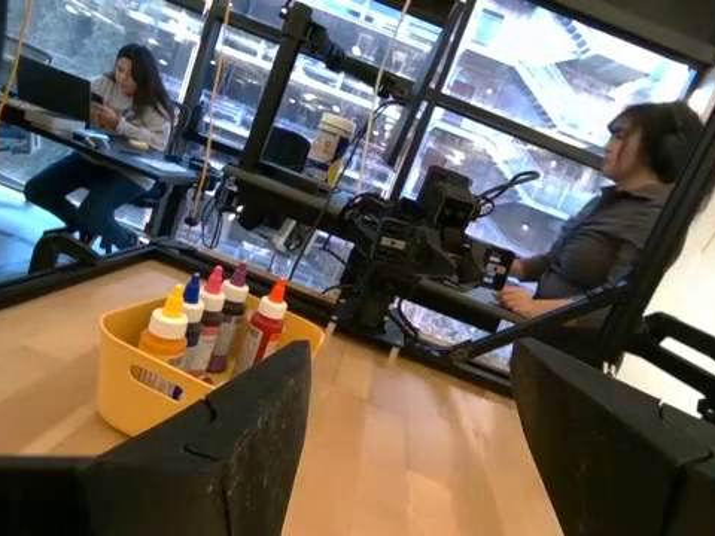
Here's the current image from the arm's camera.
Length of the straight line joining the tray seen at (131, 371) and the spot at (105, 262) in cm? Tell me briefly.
About 34.7 cm apart.
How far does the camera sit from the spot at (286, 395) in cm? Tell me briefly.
About 7.9 cm from the camera.
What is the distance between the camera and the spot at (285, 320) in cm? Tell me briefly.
That's 53.1 cm.
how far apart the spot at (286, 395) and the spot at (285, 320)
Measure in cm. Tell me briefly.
Just about 45.9 cm.
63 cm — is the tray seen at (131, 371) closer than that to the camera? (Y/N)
Y
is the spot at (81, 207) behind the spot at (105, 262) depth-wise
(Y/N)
Y
